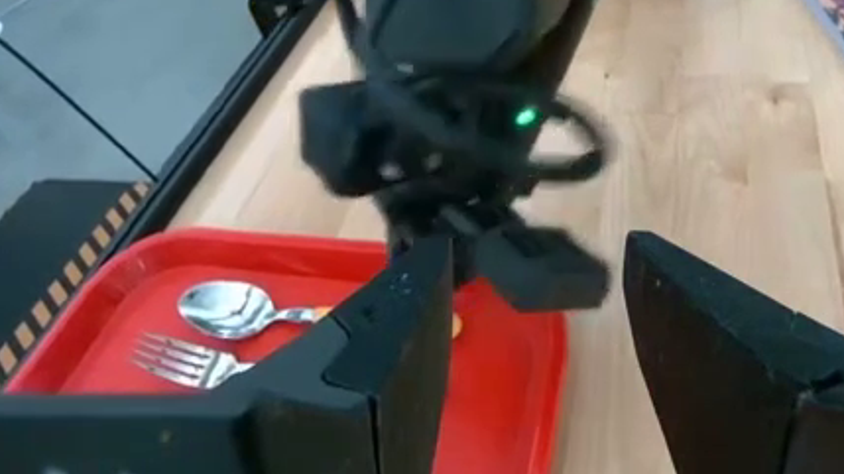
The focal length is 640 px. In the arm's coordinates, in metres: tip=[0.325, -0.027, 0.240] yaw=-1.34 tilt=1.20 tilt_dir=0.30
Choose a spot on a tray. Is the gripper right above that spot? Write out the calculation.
Tray: at (500, 415)
Going straight down, the gripper lands: below the picture
Error right in the picture ≈ -0.048 m
Error up in the picture ≈ 0.102 m
Picture right, in the arm's axes = (cos(yaw), sin(yaw)) = (cos(-1.34), sin(-1.34)) = (0.229, -0.973)
Picture up, in the arm's axes = (-sin(yaw), cos(yaw)) = (0.973, 0.229)
Move = error right × picture right + error up × picture up = -0.048 × (0.229, -0.973) + 0.102 × (0.973, 0.229) = (0.088, 0.070) m
New position = tip + move = (0.325, -0.027) + (0.088, 0.070) = (0.413, 0.043) m
Length of the move = √(0.088² + 0.070²) = 0.112 m
Lined up (within 0.02 m)? 0.112 ≥ 0.02, so no
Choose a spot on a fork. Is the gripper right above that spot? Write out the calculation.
Fork: at (197, 366)
Going straight down, the gripper lands: below the picture
Error right in the picture ≈ -0.252 m
Error up in the picture ≈ 0.155 m
Picture right, in the arm's axes = (cos(yaw), sin(yaw)) = (cos(-1.34), sin(-1.34)) = (0.229, -0.973)
Picture up, in the arm's axes = (-sin(yaw), cos(yaw)) = (0.973, 0.229)
Move = error right × picture right + error up × picture up = -0.252 × (0.229, -0.973) + 0.155 × (0.973, 0.229) = (0.093, 0.281) m
New position = tip + move = (0.325, -0.027) + (0.093, 0.281) = (0.418, 0.254) m
Length of the move = √(0.093² + 0.281²) = 0.296 m
Lined up (within 0.02 m)? 0.296 ≥ 0.02, so no
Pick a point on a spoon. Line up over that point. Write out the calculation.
Spoon: at (229, 309)
Going straight down, the gripper lands: below the picture
Error right in the picture ≈ -0.231 m
Error up in the picture ≈ 0.186 m
Picture right, in the arm's axes = (cos(yaw), sin(yaw)) = (cos(-1.34), sin(-1.34)) = (0.229, -0.973)
Picture up, in the arm's axes = (-sin(yaw), cos(yaw)) = (0.973, 0.229)
Move = error right × picture right + error up × picture up = -0.231 × (0.229, -0.973) + 0.186 × (0.973, 0.229) = (0.128, 0.267) m
New position = tip + move = (0.325, -0.027) + (0.128, 0.267) = (0.453, 0.240) m
Length of the move = √(0.128² + 0.267²) = 0.296 m
Lined up already (within 0.02 m)? 0.296 ≥ 0.02, so no
